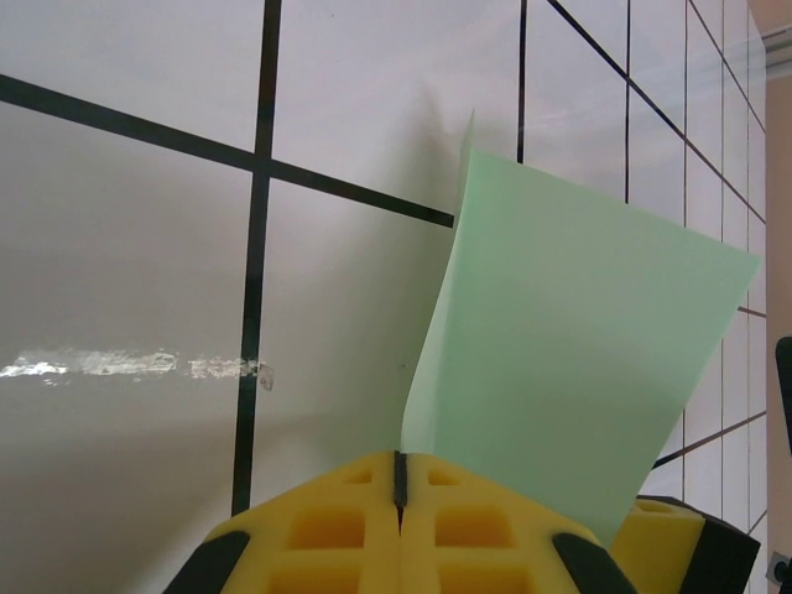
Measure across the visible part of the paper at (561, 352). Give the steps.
Real size ~ 6.6 cm
Edge pixels: (439, 303), (685, 403)
Size in the image = sqrt((685 - 439)**2 + (403 - 303)**2) = 266 px
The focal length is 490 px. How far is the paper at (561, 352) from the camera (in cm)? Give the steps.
Depth = focal length * real size / size in the image = 490 * 6.6 / 266 = 12.2 cm
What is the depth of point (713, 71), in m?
0.374
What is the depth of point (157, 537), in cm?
8.6
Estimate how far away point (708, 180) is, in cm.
35.8
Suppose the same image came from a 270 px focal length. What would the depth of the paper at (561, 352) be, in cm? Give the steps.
Depth = focal length * real size / size in the image = 270 * 6.6 / 266 = 6.7 cm
